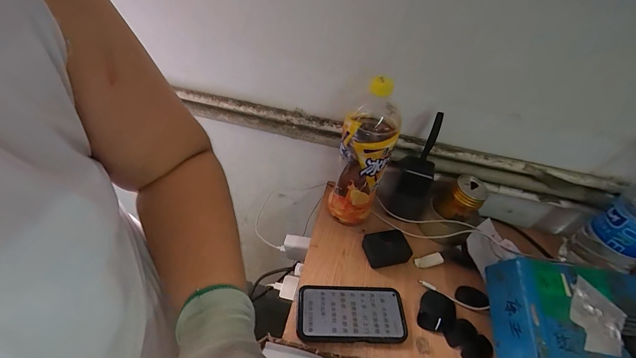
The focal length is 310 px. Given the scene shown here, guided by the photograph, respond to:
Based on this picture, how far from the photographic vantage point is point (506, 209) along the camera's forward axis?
0.655 m

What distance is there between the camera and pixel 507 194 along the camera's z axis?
0.608 m

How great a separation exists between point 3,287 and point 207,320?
0.116 metres

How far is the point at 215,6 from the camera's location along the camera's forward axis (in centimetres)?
49.8

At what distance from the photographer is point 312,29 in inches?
15.20

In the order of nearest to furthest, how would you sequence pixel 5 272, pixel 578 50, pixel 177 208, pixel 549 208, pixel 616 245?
pixel 5 272 → pixel 177 208 → pixel 578 50 → pixel 616 245 → pixel 549 208

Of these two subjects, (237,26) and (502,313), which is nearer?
(502,313)

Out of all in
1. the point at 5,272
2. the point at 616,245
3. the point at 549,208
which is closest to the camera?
the point at 5,272

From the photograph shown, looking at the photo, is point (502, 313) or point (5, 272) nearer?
point (5, 272)

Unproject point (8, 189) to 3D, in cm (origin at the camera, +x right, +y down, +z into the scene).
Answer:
(-16.6, 0.6, 16.4)

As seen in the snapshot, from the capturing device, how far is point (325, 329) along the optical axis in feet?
1.475

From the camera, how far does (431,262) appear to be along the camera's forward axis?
55.6 centimetres

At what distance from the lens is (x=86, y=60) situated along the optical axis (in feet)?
0.678

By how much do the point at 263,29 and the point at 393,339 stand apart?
508mm

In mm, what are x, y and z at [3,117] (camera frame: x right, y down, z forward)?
(-163, -32, 159)

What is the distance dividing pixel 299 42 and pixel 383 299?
0.409m

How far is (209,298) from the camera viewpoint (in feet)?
0.751

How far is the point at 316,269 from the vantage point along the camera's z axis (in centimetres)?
52.9

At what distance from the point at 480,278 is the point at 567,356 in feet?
0.582

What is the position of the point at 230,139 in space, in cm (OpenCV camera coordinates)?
(-18.4, -8.3, 64.1)

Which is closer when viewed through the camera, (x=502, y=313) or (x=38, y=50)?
(x=38, y=50)

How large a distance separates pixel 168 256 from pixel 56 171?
0.430ft

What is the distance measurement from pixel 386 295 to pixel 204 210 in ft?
1.102
